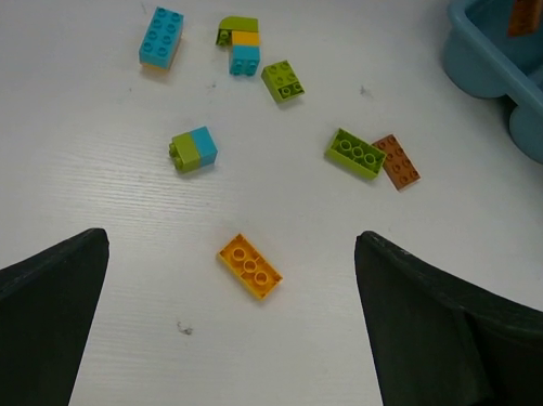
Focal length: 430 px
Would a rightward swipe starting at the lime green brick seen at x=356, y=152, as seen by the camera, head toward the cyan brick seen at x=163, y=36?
No

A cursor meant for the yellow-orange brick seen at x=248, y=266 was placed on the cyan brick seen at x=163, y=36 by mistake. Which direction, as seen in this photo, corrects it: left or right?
Right

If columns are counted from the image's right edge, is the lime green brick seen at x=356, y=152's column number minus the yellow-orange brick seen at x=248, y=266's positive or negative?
Negative

